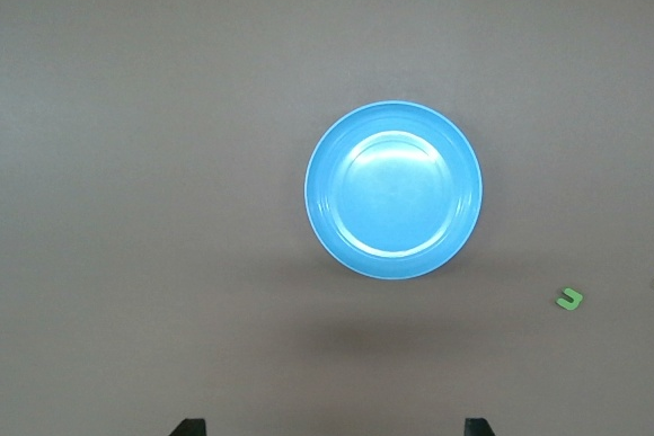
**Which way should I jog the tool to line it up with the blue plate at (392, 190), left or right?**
right

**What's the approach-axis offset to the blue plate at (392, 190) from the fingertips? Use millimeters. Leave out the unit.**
351

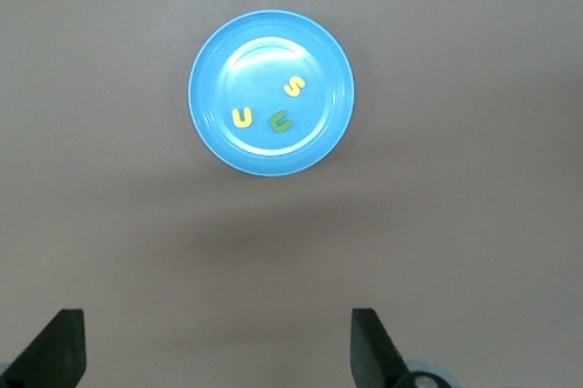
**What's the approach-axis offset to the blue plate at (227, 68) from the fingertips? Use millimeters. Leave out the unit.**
401

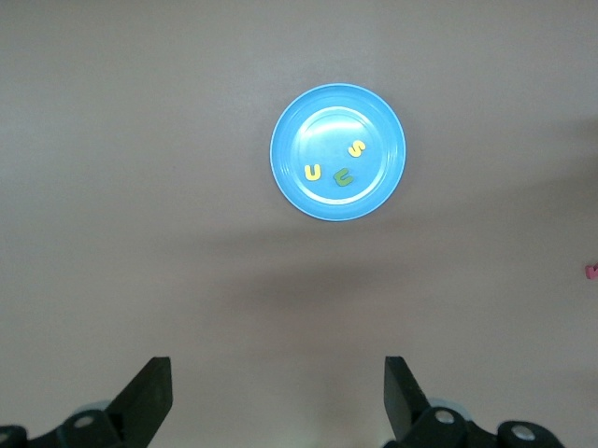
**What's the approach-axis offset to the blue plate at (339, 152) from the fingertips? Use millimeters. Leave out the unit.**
394

